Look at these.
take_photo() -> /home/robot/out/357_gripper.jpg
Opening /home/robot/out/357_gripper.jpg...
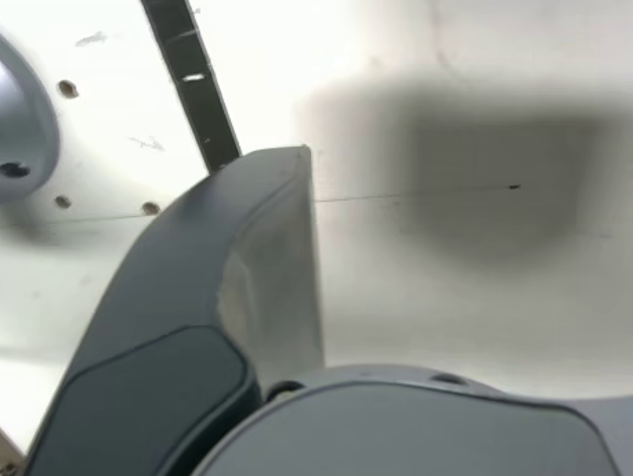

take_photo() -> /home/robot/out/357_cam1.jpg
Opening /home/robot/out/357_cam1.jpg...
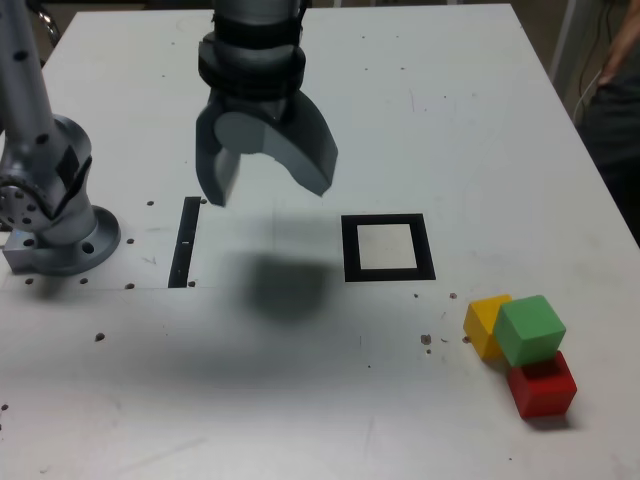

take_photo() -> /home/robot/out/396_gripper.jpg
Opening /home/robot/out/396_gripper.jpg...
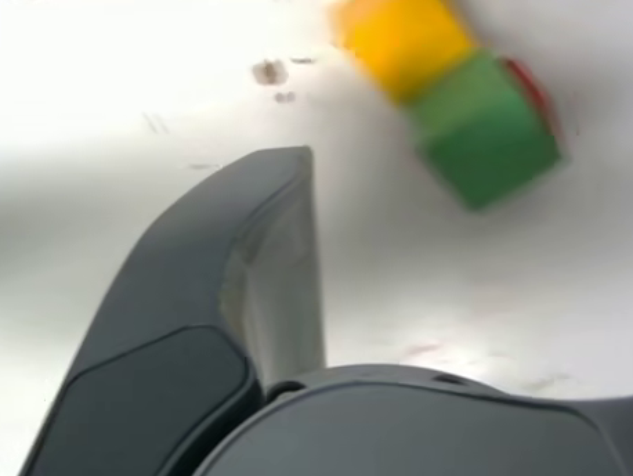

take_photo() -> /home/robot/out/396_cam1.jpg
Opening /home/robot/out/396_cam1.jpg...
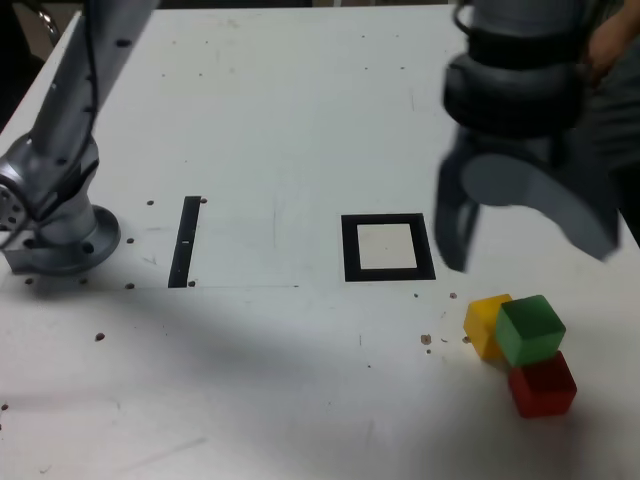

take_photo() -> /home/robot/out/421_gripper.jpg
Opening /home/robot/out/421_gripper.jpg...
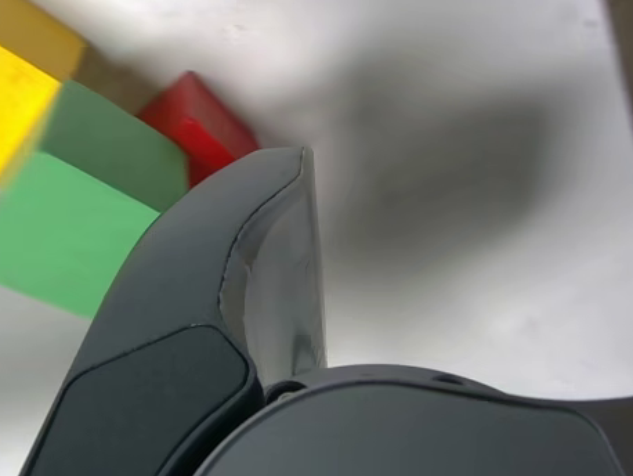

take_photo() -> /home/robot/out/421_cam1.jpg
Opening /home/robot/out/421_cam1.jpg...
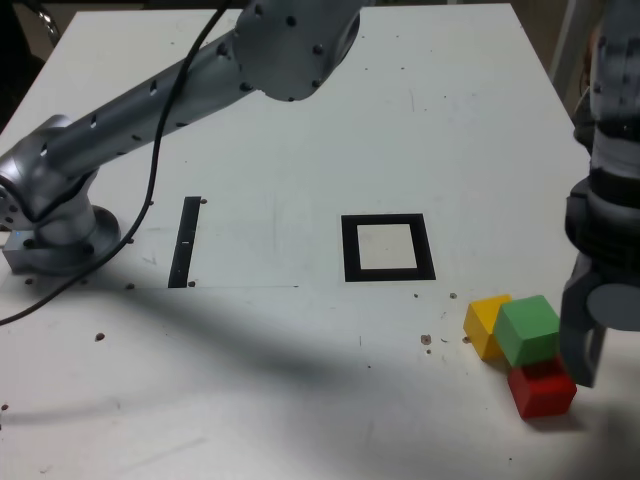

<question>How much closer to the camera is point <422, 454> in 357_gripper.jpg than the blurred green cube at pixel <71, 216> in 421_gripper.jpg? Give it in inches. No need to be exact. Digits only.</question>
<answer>3</answer>
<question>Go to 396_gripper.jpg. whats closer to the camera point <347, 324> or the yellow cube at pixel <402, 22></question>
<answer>yellow cube at pixel <402, 22></answer>
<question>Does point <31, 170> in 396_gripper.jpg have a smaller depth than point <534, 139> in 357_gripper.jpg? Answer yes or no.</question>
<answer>No</answer>
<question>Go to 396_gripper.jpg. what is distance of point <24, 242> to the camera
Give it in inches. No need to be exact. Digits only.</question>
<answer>12</answer>
